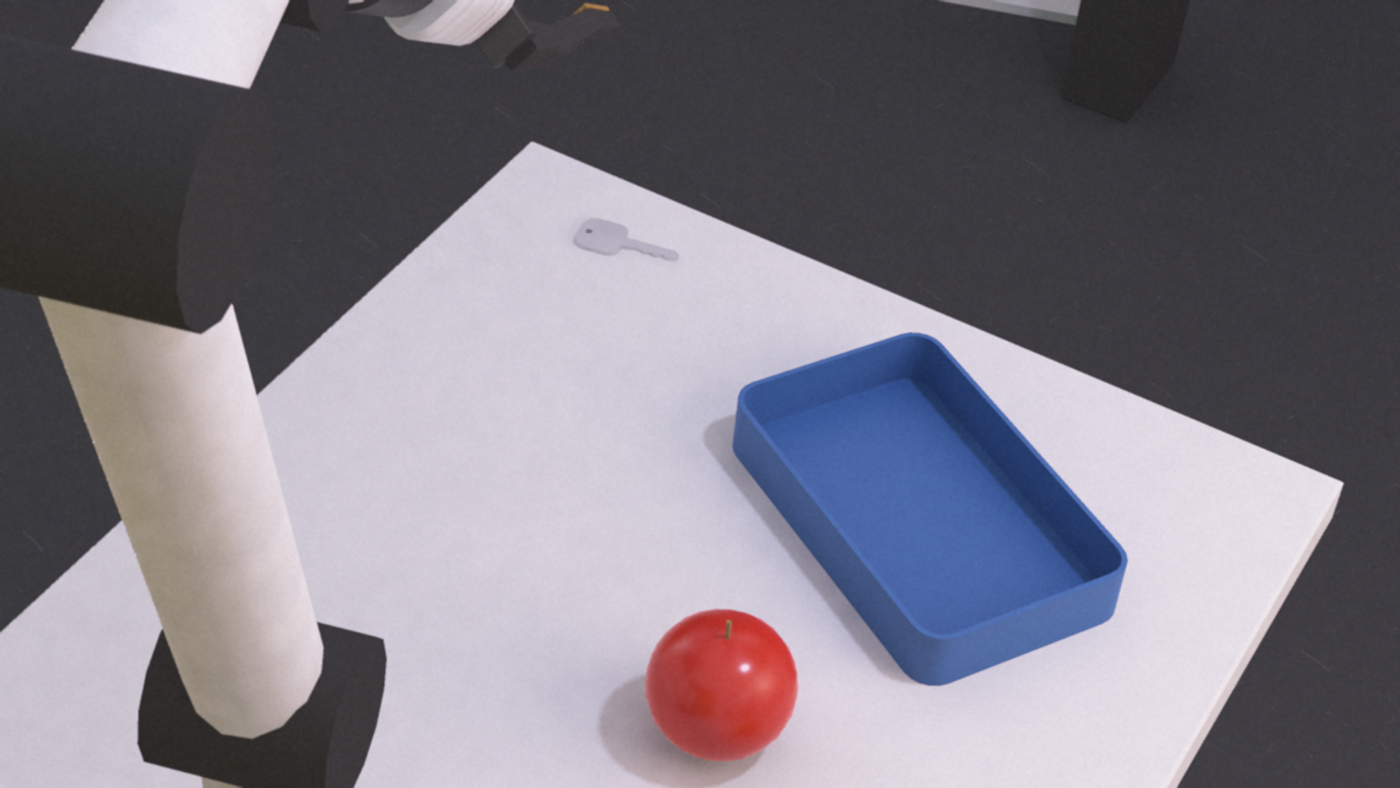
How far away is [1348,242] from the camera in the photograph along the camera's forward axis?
2.543m

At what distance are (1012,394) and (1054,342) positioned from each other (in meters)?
0.978

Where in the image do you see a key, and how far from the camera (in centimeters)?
(615, 240), 150.5 centimeters

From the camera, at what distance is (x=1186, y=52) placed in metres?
2.756

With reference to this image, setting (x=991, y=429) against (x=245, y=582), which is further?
(x=991, y=429)

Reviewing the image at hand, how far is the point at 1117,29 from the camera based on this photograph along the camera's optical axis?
2595 mm

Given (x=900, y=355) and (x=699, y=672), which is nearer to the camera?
(x=699, y=672)

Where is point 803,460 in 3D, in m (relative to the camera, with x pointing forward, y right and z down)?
(1.385, 0.054, 0.034)

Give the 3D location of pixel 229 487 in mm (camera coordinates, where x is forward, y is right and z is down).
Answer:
(816, -144, 29)

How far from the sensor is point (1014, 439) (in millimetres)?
1369

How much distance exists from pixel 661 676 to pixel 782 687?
0.055 metres

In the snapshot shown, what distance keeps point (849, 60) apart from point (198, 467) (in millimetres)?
1961

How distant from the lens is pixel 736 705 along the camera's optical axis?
1.195 m

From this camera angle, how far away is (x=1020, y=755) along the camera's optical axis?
1253 millimetres

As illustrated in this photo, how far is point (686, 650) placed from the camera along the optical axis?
1.205 metres

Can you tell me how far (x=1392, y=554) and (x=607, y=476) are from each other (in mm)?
1075

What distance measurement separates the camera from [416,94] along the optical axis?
2.605m

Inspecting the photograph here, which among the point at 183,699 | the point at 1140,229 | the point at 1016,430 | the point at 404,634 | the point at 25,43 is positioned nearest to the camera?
the point at 25,43
